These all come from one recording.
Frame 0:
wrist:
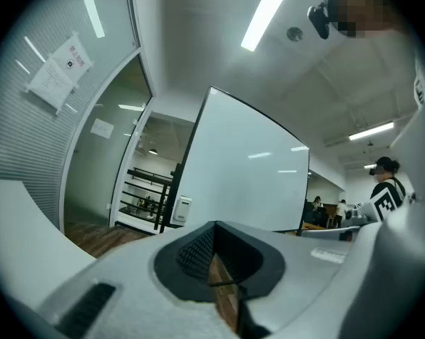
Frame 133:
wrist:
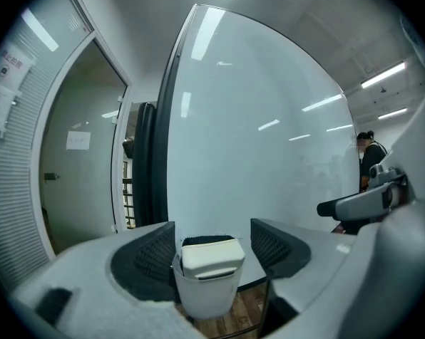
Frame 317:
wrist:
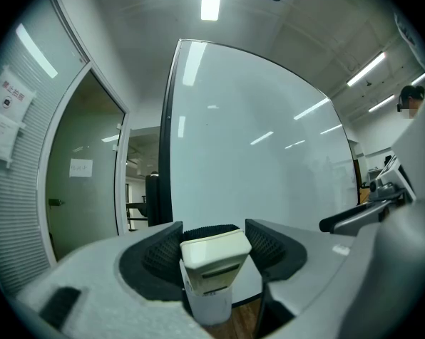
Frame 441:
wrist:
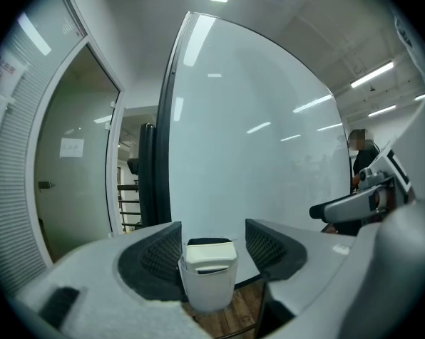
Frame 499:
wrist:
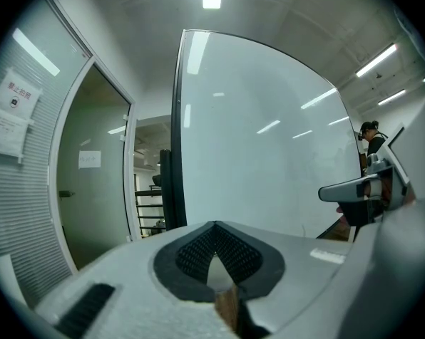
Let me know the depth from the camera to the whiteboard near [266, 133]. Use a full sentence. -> The camera sees the whiteboard near [266, 133] at a depth of 24.8 cm.
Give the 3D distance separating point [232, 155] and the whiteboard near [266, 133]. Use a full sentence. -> A string stretched from point [232, 155] to the whiteboard near [266, 133] would measure 11.3 cm.
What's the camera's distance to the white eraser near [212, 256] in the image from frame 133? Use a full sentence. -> The white eraser near [212, 256] in the image from frame 133 has a depth from the camera of 7.5 cm.
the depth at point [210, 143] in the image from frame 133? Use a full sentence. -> In camera coordinates, point [210, 143] in the image from frame 133 has a depth of 14.1 cm.
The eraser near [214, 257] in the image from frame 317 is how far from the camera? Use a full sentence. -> Relative to the camera, the eraser near [214, 257] in the image from frame 317 sits at a depth of 5.7 cm.
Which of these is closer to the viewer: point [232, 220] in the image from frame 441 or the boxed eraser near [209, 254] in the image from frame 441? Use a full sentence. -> Checking point [232, 220] in the image from frame 441 against the boxed eraser near [209, 254] in the image from frame 441, the one with less depth is the boxed eraser near [209, 254] in the image from frame 441.
